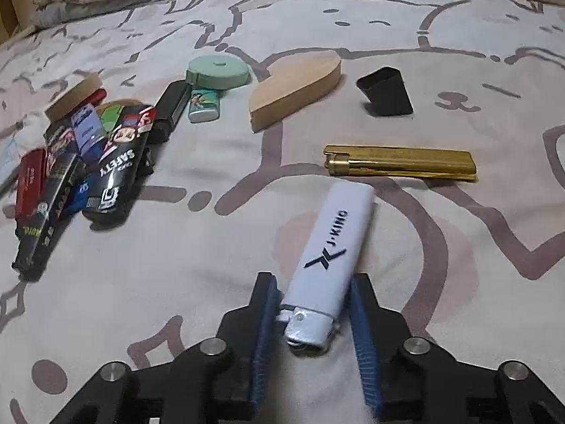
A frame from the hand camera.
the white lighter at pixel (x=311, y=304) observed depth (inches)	4.2
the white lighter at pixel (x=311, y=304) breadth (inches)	0.8
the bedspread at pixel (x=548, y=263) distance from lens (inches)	4.5
